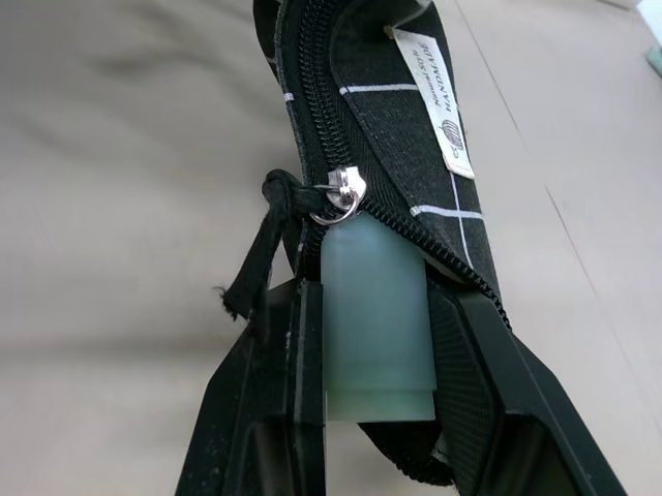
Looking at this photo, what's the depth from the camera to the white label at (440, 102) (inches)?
4.5
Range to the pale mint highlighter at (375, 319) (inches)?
3.2
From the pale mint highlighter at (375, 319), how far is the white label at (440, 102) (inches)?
2.7
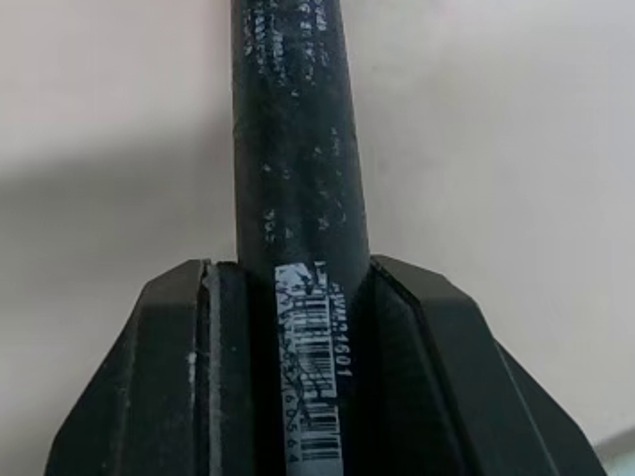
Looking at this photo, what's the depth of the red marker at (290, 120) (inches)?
3.8
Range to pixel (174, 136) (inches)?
4.8
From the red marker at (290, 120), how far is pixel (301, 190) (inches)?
0.5
